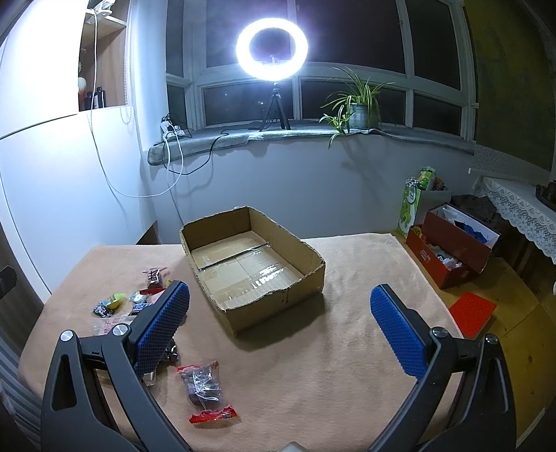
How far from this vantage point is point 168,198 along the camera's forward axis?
0.845 m

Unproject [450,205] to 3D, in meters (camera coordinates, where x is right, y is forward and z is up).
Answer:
(0.730, 0.715, 0.081)

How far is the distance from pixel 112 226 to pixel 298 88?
136.3 cm

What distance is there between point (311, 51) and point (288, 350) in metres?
1.637

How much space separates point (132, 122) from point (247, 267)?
0.751 metres

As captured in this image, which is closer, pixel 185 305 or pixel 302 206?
pixel 185 305

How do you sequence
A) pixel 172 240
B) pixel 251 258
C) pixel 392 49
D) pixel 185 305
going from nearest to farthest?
pixel 185 305, pixel 251 258, pixel 172 240, pixel 392 49

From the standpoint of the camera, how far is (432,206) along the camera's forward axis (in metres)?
0.750

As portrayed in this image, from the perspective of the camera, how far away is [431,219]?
0.666 meters

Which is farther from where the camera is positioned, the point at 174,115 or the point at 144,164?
the point at 174,115

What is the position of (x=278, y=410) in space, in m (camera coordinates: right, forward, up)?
(0.000, 0.178, -0.203)

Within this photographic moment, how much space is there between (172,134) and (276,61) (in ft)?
1.722

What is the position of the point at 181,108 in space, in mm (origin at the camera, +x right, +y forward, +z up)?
(-647, 1221, 785)

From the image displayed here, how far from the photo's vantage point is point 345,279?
14.22 inches

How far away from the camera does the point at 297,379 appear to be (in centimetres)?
21.4

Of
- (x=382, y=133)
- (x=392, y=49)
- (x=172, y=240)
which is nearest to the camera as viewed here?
(x=382, y=133)

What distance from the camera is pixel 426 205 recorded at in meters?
0.750

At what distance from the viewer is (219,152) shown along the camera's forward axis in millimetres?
763

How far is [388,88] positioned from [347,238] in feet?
4.900

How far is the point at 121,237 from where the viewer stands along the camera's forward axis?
633 millimetres

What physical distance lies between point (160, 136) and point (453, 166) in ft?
4.606

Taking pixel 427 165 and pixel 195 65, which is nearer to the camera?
pixel 427 165

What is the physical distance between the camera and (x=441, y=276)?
58.4 centimetres
